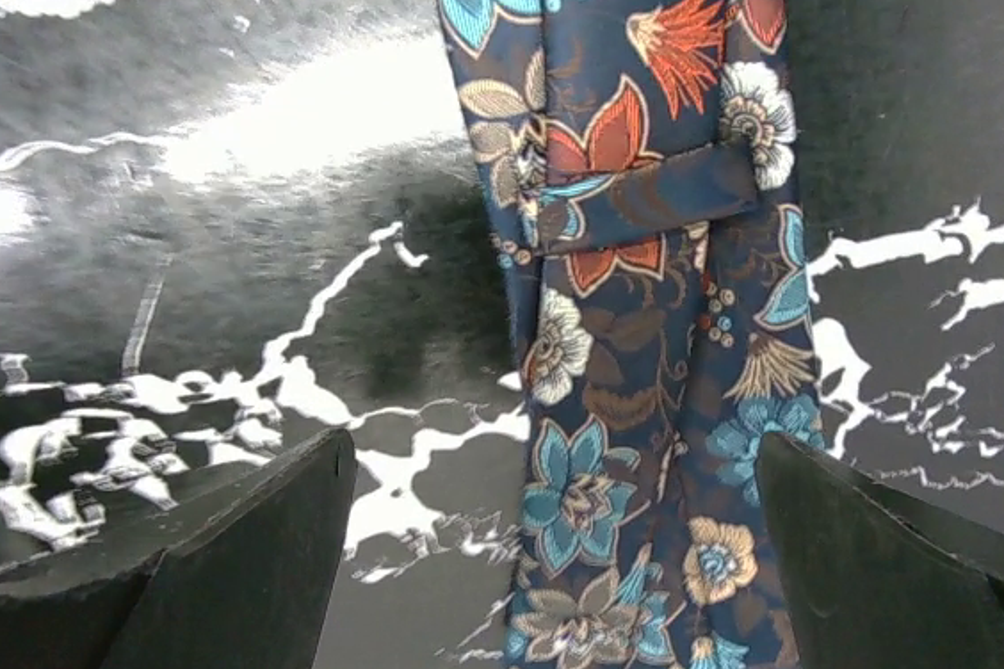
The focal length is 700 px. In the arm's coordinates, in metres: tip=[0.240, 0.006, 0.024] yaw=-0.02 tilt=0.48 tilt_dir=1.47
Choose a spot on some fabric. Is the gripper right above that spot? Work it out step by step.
Fabric: pixel (615, 45)
Spot straight below the gripper: (551, 437)
Offset right in the picture: about 0.012 m
Offset up in the picture: about 0.078 m
Picture right, in the arm's axes = (cos(yaw), sin(yaw)) = (cos(-0.02), sin(-0.02)) = (1.000, -0.020)
Picture up, in the arm's axes = (-sin(yaw), cos(yaw)) = (0.020, 1.000)
Move = offset right * picture right + offset up * picture up = 0.012 * (1.000, -0.020) + 0.078 * (0.020, 1.000) = (0.014, 0.078) m
New position = tip + move = (0.240, 0.006) + (0.014, 0.078) = (0.254, 0.084) m
Length of the move = sqrt(0.014^2 + 0.078^2) = 0.079 m
Lined up (within 0.02 m)? 0.079 >= 0.02, so no
